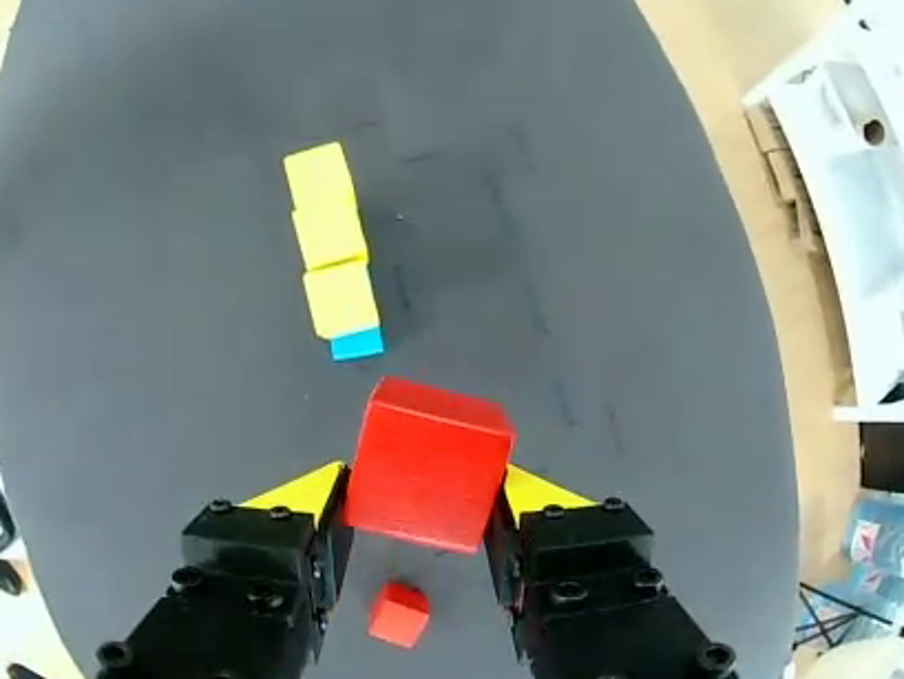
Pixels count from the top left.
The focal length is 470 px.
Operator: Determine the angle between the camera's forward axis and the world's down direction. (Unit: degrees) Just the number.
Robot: 9
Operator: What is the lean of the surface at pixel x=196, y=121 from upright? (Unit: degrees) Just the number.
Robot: 90
